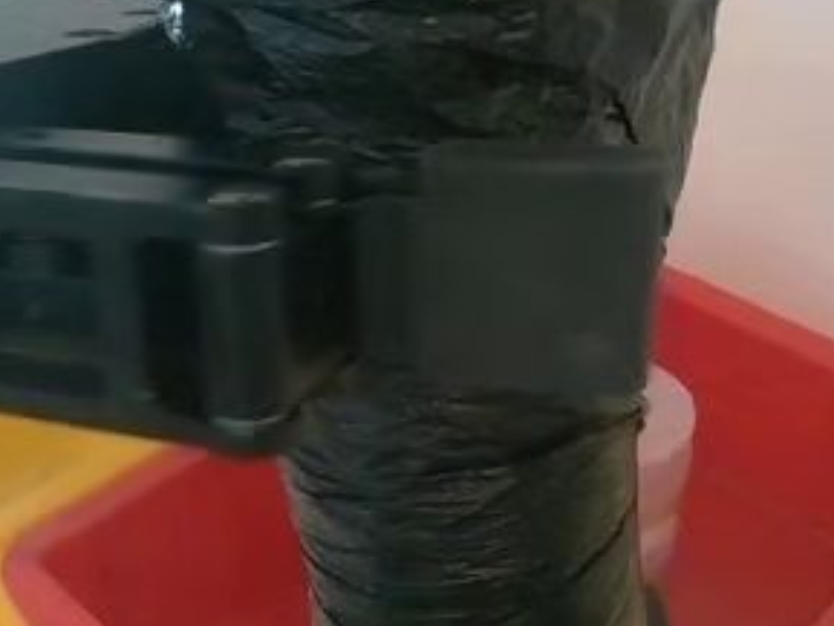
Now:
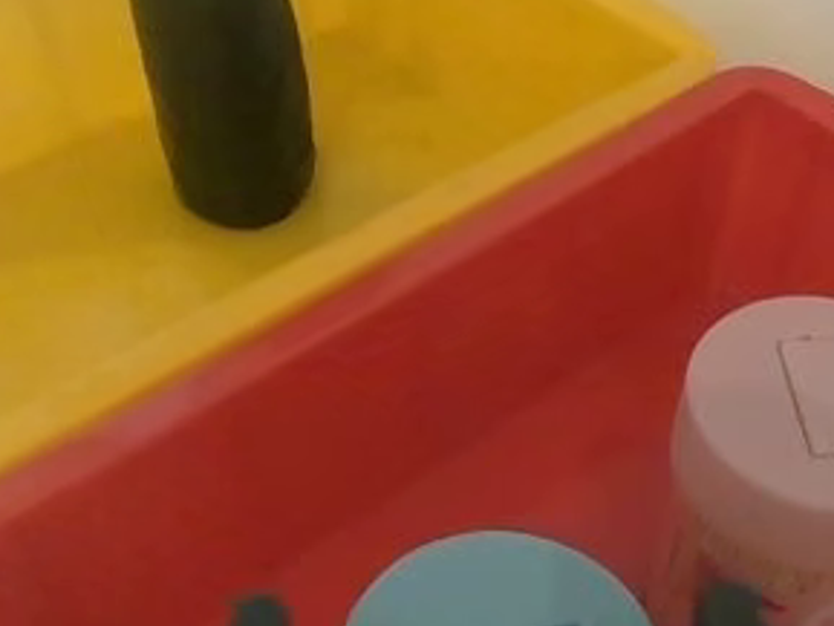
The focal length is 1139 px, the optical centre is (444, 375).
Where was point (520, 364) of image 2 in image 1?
hidden
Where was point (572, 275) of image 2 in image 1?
hidden
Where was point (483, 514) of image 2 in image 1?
hidden
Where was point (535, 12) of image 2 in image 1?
hidden
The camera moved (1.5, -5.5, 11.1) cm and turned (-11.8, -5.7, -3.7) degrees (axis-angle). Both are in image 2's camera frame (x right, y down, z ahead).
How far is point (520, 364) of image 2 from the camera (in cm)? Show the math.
Same point in image 1: hidden, so can't triangulate
Depth by eye ≈ 27.8 cm
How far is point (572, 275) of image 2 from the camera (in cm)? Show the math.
Same point in image 1: hidden, so can't triangulate
Depth by eye ≈ 27.1 cm
